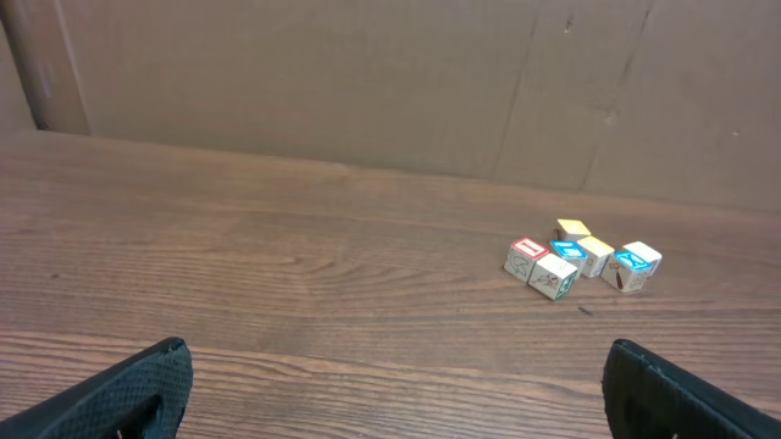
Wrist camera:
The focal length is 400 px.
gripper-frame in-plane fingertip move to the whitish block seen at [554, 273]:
15 cm right and 14 cm down
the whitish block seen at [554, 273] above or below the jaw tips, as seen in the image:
above
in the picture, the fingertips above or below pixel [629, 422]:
above
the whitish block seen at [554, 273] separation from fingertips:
32 cm
